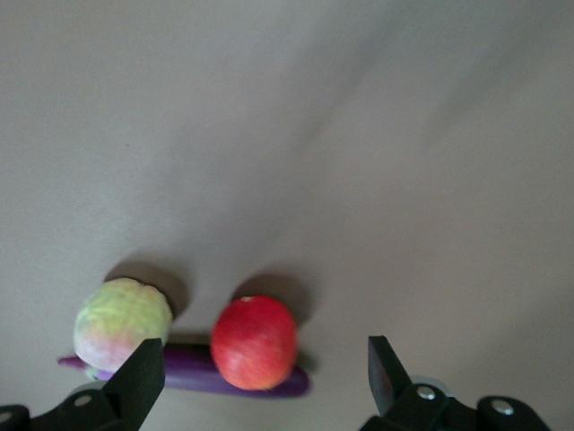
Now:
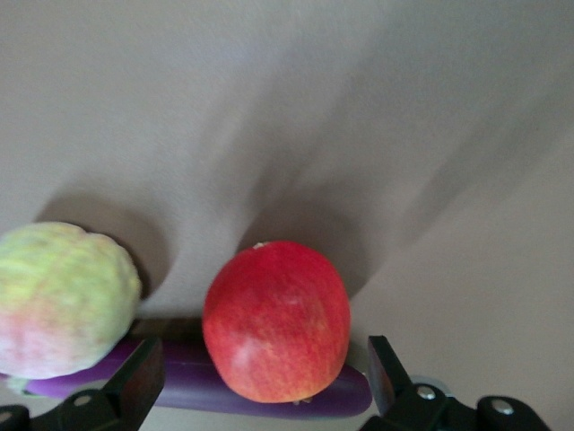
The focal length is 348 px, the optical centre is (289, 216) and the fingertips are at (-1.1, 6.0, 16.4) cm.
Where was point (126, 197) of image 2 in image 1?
[166, 264]
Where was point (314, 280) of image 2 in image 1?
[276, 324]
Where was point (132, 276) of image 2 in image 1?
[168, 312]
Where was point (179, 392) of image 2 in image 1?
[193, 381]
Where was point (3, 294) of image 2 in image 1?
[107, 327]
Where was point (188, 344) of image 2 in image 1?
[199, 351]
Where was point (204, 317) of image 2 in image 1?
[211, 339]
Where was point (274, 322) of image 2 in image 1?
[252, 347]
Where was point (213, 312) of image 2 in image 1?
[217, 339]
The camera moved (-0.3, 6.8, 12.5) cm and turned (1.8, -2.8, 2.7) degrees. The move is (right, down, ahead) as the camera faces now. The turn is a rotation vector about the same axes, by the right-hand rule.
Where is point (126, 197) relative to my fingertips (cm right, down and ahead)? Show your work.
Same point in image 1: (166, 264)
Lens distortion: small
Corrected for the turn = (166, 264) rotated by (-1.8, 2.8, -2.7) degrees = (187, 280)
Shift in y = 280 − 197 = 83 px
Pixels from centre = 280 − 216 = 64 px
Depth = (focal length × move down − pixels from centre × move ahead) / shift = (348 × 6.8 − 64 × 12.5) / 83 = (2366.4 − 800) / 83 = 1566.4 / 83 = 18.9 cm
Right of the camera = (x − centre x) × depth / focal length = (126 − 289) × 18.9 / 348 = -8.9 cm
Down from the camera = (y − centre y) × depth / focal length = (197 − 216) × 18.9 / 348 = -1.0 cm
Offset = (right, down, depth) − fingertips = (-8.9, -1.0, 18.9) − (-1.1, 6.0, 16.4) = (-7.8, -7.0, 2.5) cm
Between the fingers? no
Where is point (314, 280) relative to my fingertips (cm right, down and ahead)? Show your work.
Same point in image 1: (276, 324)
Lens distortion: small
Corrected for the turn = (276, 324) rotated by (-1.8, 2.8, -2.7) degrees = (298, 336)
Shift in y = 336 − 280 = 56 px
Pixels from centre = 336 − 216 = 120 px
Depth = (focal length × move down − pixels from centre × move ahead) / shift = (348 × 6.8 − 120 × 12.5) / 56 = (2366.4 − 1500) / 56 = 866.4 / 56 = 15.5 cm
Right of the camera = (x − centre x) × depth / focal length = (314 − 289) × 15.5 / 348 = 1.1 cm
Down from the camera = (y − centre y) × depth / focal length = (280 − 216) × 15.5 / 348 = 2.9 cm
Offset = (right, down, depth) − fingertips = (1.1, 2.9, 15.5) − (-1.1, 6.0, 16.4) = (2.2, -3.1, -0.9) cm
Between the fingers? no
